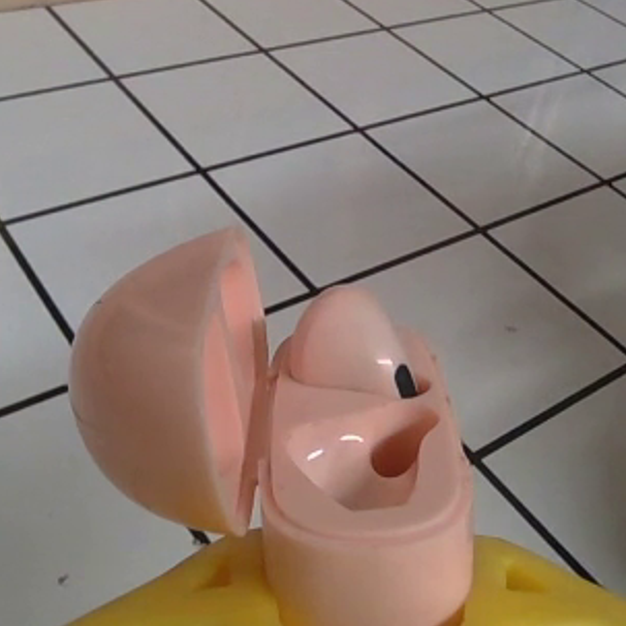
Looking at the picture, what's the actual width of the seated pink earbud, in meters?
roughly 0.013 m
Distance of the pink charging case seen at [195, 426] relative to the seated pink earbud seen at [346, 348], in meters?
It's about 0.020 m.
